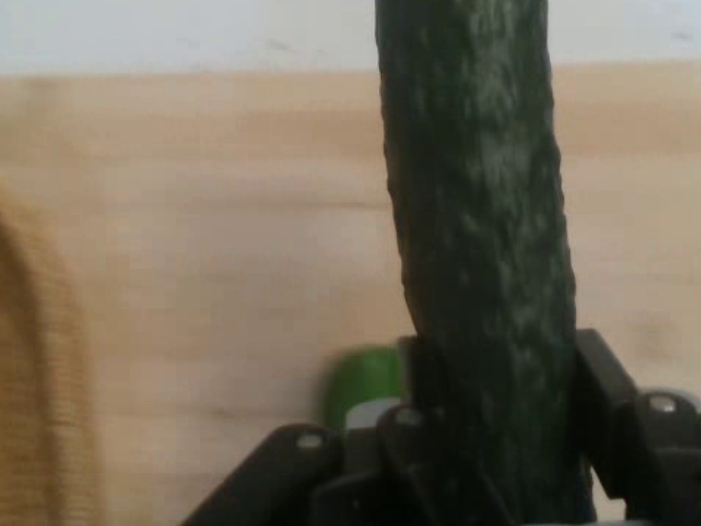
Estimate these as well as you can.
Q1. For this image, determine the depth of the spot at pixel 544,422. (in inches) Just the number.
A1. 6.4

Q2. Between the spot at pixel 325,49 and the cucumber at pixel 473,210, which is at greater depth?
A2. spot at pixel 325,49

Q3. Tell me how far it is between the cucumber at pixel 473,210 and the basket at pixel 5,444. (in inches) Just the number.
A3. 11.1

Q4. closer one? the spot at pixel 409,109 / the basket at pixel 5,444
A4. spot at pixel 409,109

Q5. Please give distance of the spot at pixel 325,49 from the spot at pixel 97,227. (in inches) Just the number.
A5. 5.4

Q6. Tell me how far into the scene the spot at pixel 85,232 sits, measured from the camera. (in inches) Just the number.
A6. 16.0

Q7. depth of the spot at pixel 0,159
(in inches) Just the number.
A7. 16.5

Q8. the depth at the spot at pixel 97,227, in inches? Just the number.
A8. 16.0

